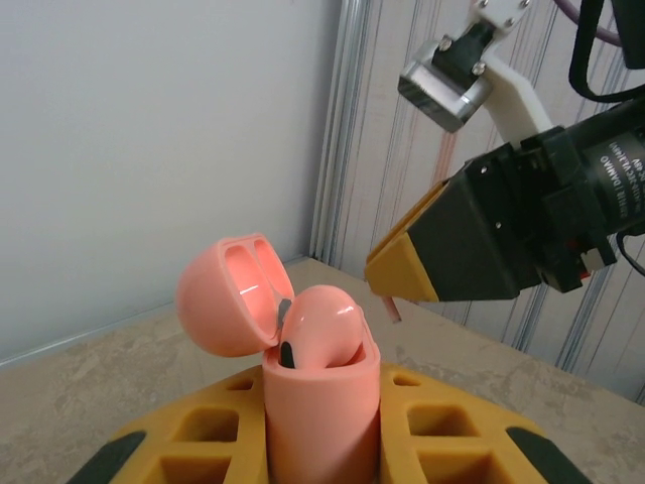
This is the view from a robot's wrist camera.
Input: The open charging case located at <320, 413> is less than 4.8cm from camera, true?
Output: nope
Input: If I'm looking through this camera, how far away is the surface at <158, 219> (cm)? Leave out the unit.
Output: 68.5
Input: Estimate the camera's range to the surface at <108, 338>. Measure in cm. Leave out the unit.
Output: 55.4
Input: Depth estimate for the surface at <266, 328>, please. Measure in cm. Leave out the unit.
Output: 7.0
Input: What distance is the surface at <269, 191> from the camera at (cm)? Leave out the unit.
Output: 87.2
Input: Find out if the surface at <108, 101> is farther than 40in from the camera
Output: nope
